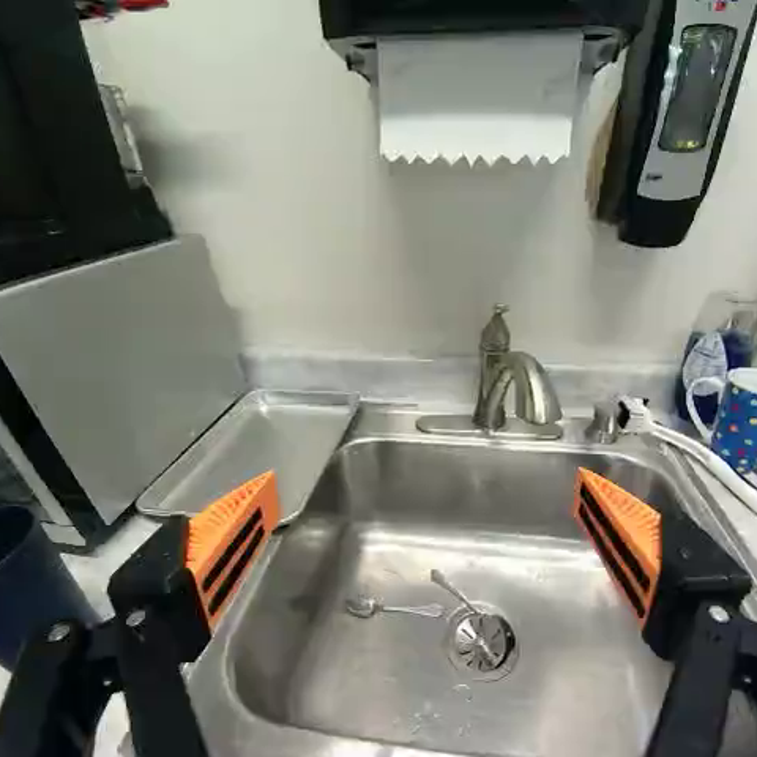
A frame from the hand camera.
Query: To get to the round drain in this view, which way must the metal tray at (286, 432) slide, left or right?
Result: Right
Query: If the round drain stays put, which way does the microwave at (60, 387) go to reach it, right or left?
Result: Right
Query: Seen from the camera, does the microwave at (60, 387) have to move closer or farther to get over to the metal tray at (286, 432)?
Result: Farther
Query: The microwave at (60, 387) remains still. In the picture, must the round drain travel down or up to get to it?
Result: Up
